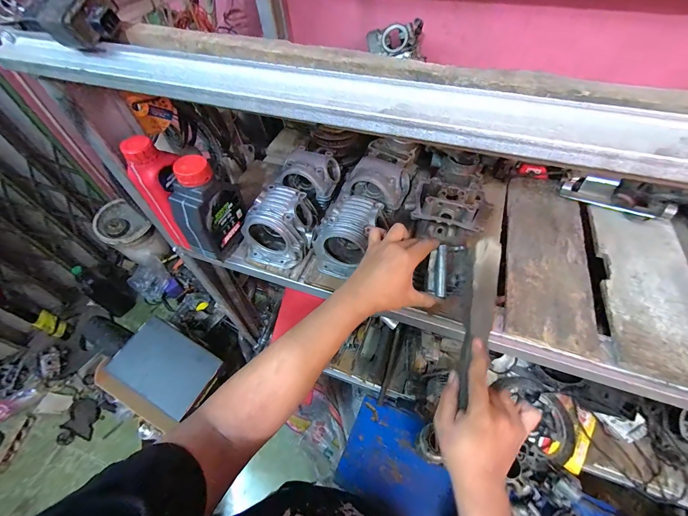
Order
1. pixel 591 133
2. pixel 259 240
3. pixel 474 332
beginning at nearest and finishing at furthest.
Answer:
pixel 591 133
pixel 474 332
pixel 259 240

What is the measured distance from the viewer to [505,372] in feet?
3.332

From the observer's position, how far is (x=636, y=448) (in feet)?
2.831

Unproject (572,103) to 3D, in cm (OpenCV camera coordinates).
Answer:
(16.9, -11.4, 23.0)

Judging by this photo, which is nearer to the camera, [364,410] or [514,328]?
[514,328]

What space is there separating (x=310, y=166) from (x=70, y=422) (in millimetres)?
1646

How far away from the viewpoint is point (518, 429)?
363 millimetres

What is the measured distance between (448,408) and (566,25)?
79.4cm

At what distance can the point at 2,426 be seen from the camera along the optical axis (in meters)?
1.391

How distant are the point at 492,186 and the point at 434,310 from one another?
380 millimetres

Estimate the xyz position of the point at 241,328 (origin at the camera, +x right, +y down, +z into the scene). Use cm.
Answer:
(-33.1, 22.6, 100.5)

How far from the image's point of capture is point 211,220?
0.548 m

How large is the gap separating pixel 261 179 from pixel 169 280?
127.3cm

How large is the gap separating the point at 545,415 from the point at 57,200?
7.433 feet

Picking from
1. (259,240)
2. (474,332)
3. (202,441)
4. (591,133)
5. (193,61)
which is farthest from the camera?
(259,240)

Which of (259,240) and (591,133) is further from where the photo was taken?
(259,240)

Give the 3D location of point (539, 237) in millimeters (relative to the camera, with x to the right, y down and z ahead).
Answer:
(404, -42, 644)

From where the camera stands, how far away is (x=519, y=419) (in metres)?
0.375

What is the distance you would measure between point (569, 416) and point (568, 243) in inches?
25.04

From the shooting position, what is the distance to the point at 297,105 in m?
0.277

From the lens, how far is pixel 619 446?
874mm

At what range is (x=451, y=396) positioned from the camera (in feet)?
1.273

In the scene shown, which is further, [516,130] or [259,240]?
[259,240]
